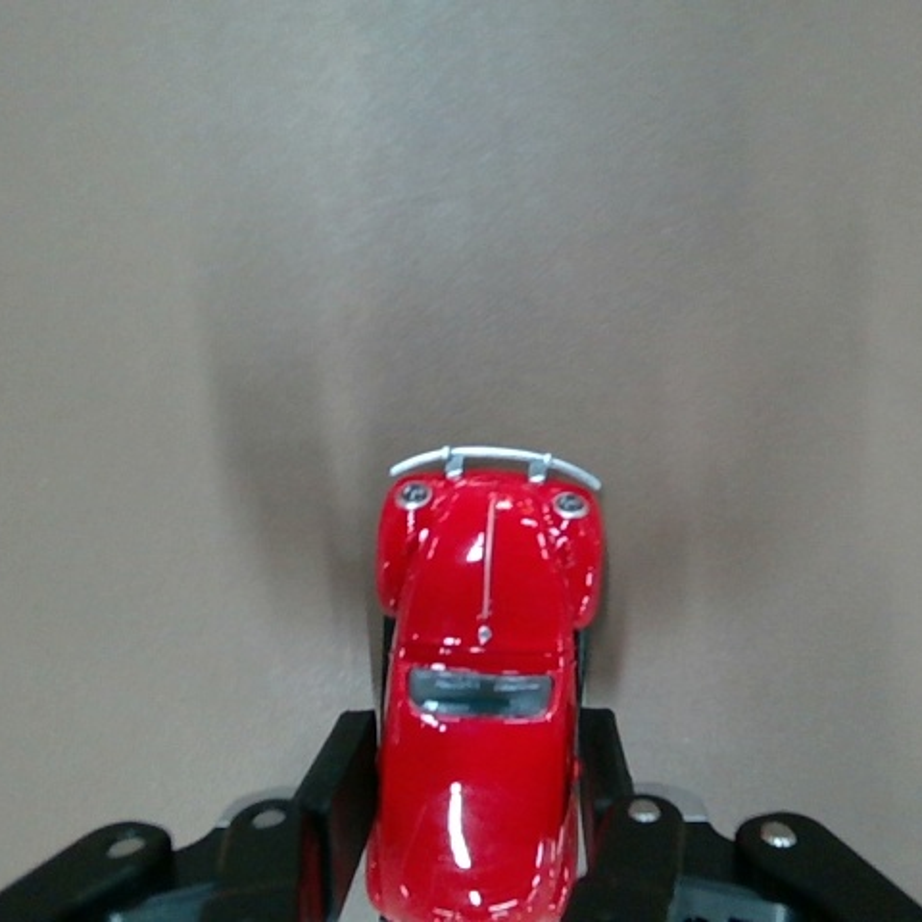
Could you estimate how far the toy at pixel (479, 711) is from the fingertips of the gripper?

About 3.4 centimeters

